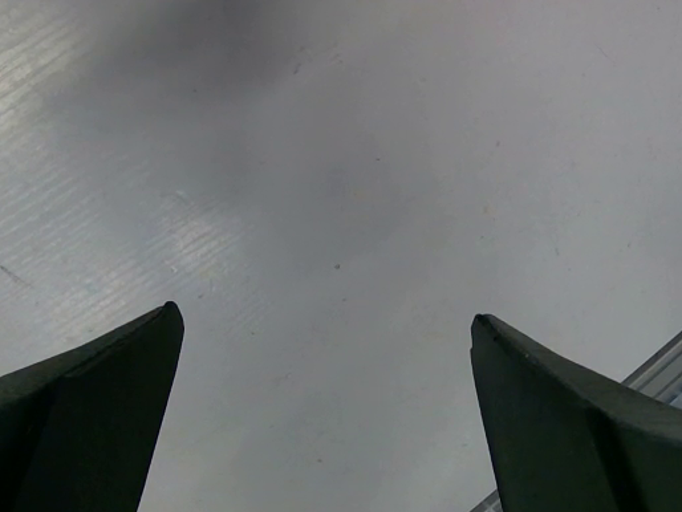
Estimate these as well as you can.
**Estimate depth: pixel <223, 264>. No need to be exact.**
Approx. 275 mm.

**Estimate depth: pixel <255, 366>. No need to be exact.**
Approx. 305 mm.

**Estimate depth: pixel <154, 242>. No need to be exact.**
Approx. 256 mm.

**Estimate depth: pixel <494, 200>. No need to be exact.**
Approx. 332 mm.

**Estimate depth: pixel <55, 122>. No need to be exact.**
Approx. 222 mm.

